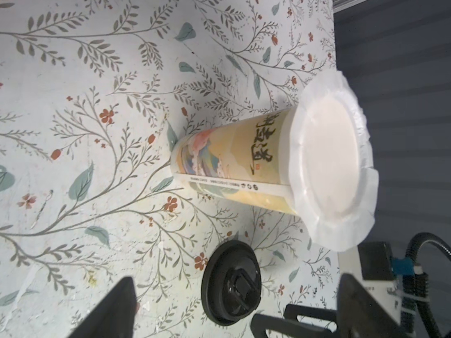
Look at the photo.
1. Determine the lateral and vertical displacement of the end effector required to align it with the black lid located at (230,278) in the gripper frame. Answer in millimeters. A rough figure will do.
Left by 3 mm, then down by 196 mm
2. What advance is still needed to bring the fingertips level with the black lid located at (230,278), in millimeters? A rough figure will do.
Roughly 150 mm
